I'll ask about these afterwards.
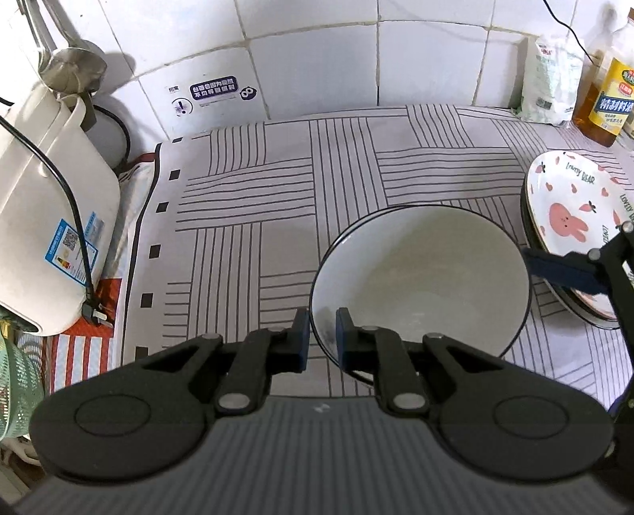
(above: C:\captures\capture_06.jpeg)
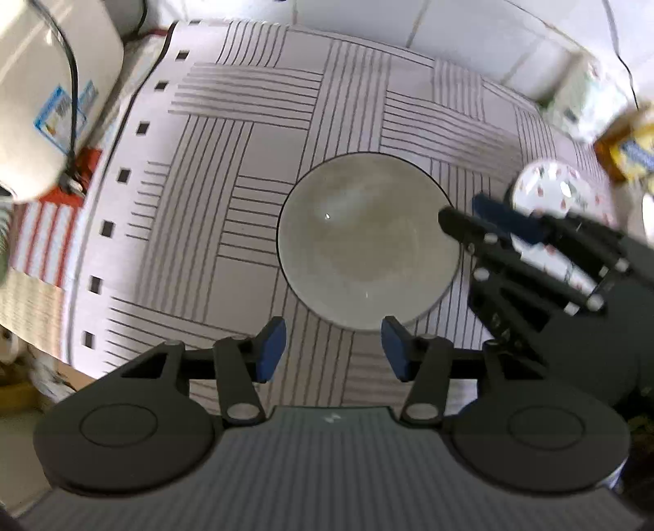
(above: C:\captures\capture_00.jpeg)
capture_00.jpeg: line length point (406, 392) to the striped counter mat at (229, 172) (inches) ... 10
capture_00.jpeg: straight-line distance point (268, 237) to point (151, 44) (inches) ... 13
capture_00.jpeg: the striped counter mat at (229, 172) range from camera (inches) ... 11
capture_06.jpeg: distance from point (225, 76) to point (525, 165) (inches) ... 15
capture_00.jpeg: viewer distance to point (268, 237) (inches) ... 10
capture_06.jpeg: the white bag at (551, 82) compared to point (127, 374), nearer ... point (127, 374)
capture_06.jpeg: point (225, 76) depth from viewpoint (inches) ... 12
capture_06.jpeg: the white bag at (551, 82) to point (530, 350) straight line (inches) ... 14
